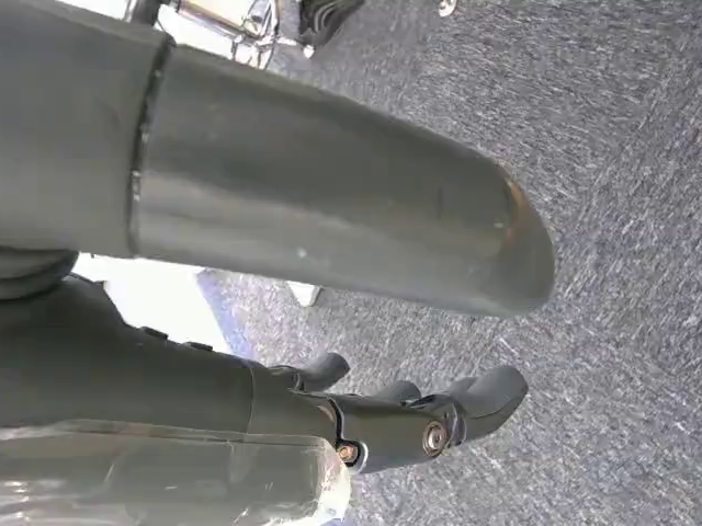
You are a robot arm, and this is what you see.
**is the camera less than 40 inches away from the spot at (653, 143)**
Yes

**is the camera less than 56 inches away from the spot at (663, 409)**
Yes

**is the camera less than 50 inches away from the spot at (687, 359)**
Yes

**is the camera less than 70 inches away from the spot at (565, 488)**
Yes

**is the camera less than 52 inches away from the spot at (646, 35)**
Yes

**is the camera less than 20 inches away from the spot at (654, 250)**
No

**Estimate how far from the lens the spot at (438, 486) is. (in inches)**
Roughly 39.7 inches

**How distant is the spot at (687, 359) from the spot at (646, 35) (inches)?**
Roughly 20.7 inches

